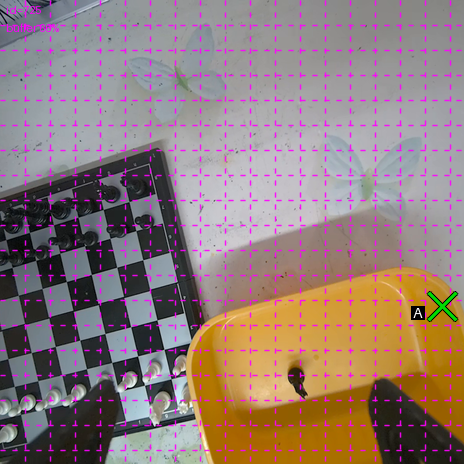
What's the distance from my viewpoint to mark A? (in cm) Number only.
23.0

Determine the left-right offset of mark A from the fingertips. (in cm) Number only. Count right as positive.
17.9

